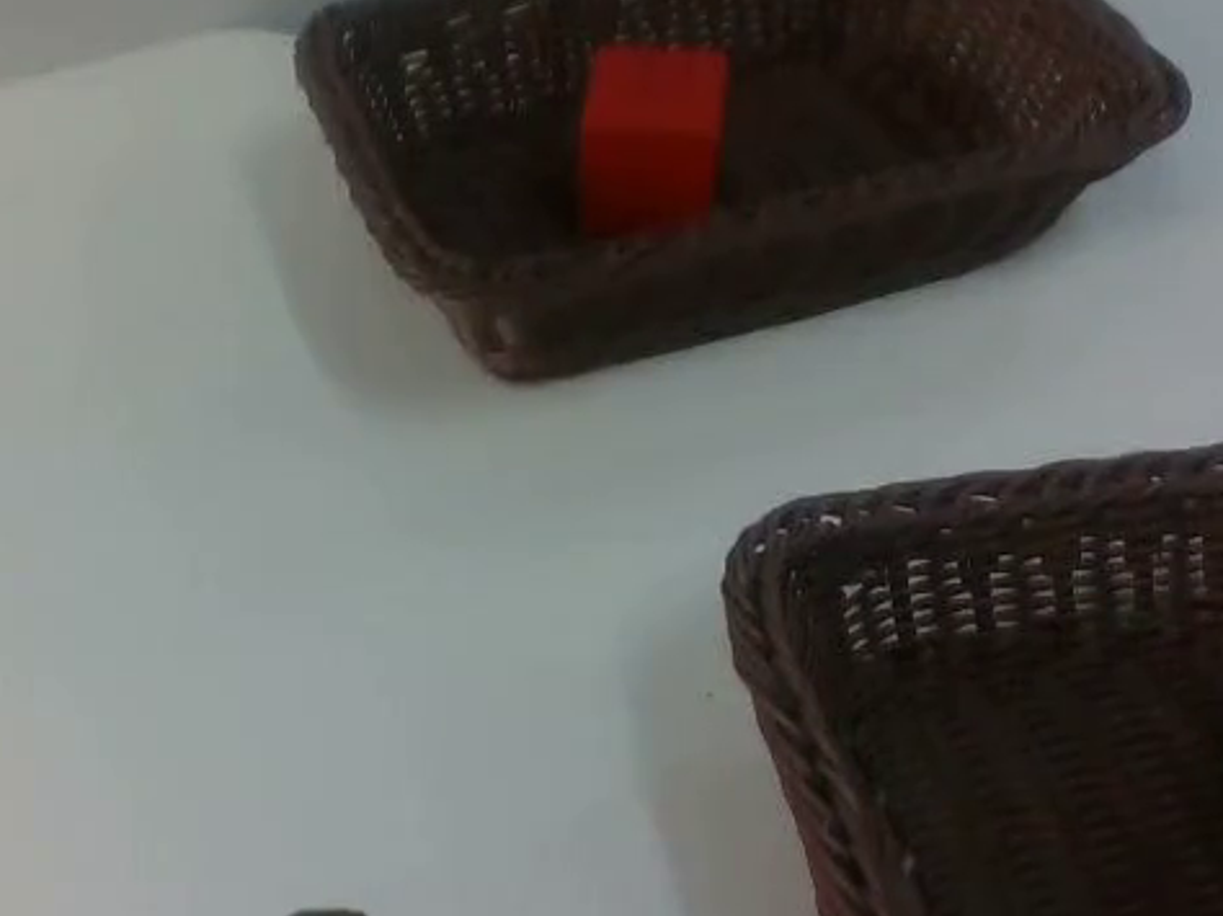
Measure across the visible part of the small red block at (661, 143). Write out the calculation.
Physical size ≈ 4.8 cm
Edge pixels: (581, 139), (717, 146)
Size in pixels = √((717 - 581)² + (146 - 139)²) = 136 px
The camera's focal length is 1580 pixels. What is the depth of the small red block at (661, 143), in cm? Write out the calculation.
Depth = focal length · physical size / size in pixels = 1580 · 4.8 / 136 = 55.8 cm
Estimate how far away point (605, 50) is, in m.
0.59
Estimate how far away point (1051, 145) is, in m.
0.55
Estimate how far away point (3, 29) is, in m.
0.71
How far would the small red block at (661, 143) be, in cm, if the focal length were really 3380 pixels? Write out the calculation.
Depth = focal length · physical size / size in pixels = 3380 · 4.8 / 136 = 119.3 cm
